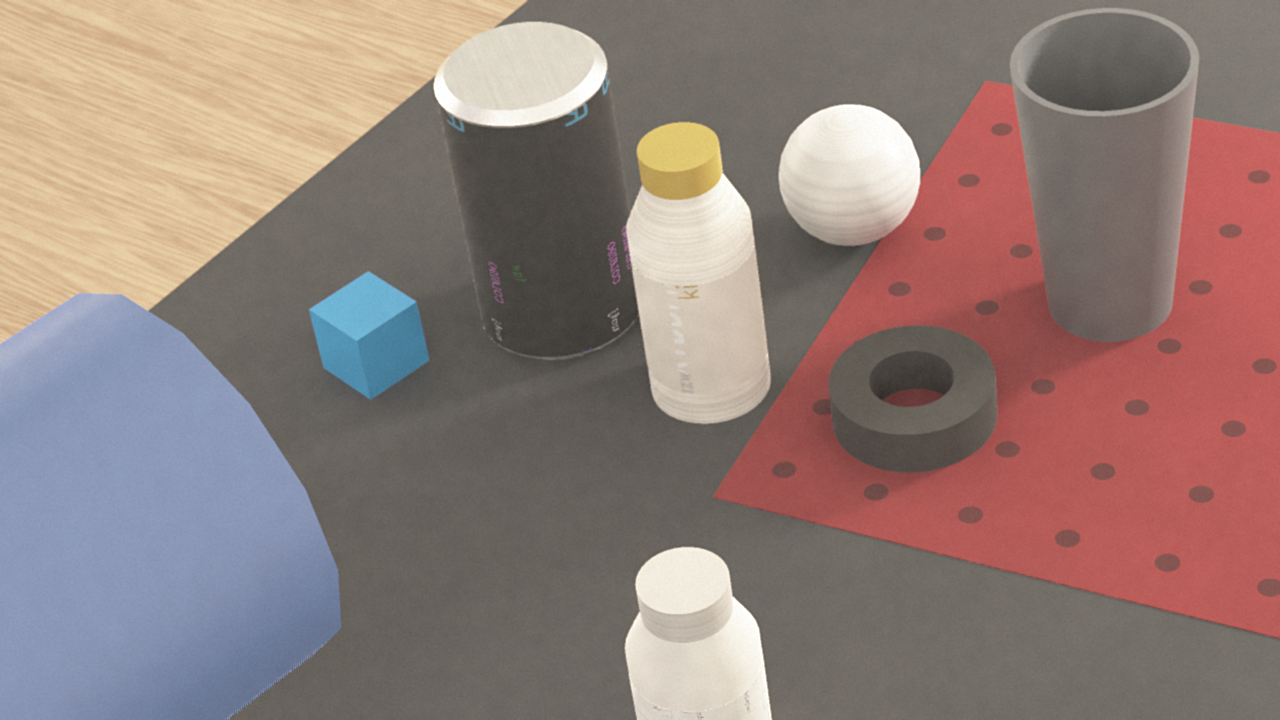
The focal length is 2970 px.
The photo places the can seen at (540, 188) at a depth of 112 cm.
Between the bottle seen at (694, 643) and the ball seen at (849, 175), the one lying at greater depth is the ball.
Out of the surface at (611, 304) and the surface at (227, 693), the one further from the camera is the surface at (611, 304).
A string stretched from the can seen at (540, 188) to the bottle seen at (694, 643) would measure 24 cm.
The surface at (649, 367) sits 114 cm from the camera.
